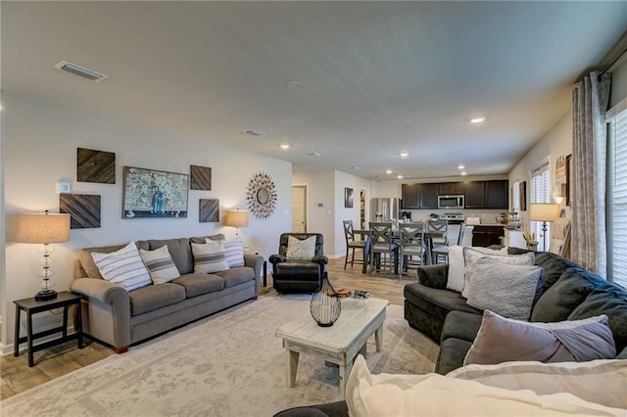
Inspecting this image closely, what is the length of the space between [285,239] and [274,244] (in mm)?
1047

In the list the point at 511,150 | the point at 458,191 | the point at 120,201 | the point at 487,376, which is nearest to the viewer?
the point at 487,376

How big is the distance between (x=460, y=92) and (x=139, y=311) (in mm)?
3652

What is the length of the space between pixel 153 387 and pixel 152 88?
2.45 meters

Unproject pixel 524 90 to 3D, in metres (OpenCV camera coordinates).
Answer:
(1.92, -1.07, 2.69)

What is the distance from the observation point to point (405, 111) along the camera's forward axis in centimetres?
323

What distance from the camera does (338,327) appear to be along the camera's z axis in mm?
2236

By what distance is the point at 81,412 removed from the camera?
1951mm

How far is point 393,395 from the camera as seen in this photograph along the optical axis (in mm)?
678

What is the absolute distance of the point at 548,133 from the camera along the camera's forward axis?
415 cm

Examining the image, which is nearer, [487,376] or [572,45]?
[487,376]

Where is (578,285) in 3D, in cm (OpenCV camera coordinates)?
(156, 45, 175)

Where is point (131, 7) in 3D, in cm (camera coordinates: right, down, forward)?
(-97, -107, 158)

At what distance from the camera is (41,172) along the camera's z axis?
9.73ft

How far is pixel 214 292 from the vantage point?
3629mm

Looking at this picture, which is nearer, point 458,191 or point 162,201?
point 162,201

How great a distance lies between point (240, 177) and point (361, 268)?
10.9ft

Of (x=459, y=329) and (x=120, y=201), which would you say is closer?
(x=459, y=329)

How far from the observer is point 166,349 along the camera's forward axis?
9.19 feet

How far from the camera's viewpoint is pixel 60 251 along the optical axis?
3096 millimetres

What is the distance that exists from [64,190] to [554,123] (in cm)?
574

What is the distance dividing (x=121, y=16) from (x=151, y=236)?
293 centimetres

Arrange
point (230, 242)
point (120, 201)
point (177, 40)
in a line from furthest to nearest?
point (230, 242)
point (120, 201)
point (177, 40)
